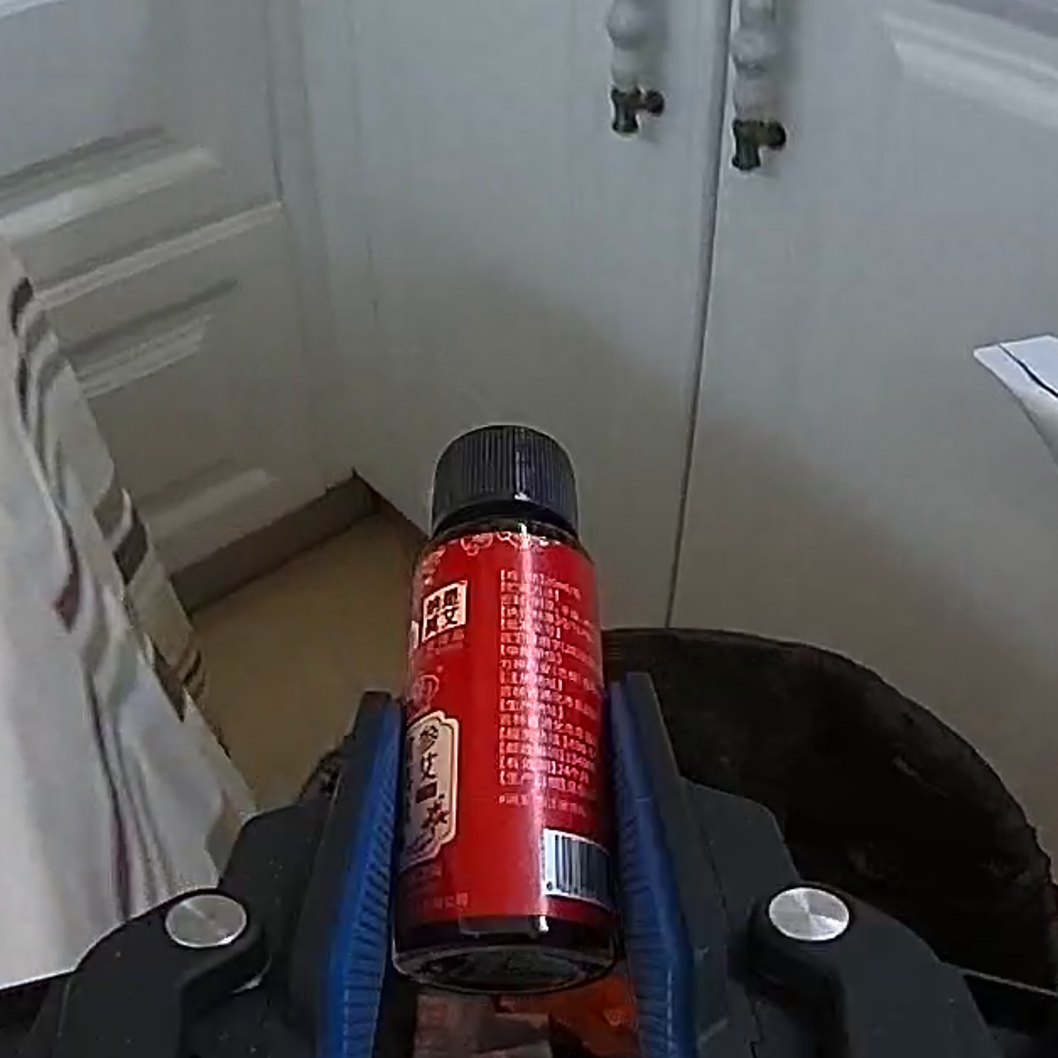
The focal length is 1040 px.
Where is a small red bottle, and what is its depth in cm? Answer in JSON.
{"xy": [502, 859], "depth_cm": 9.8}
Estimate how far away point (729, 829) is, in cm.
9.1
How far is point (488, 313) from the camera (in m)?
0.724
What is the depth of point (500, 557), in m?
0.123
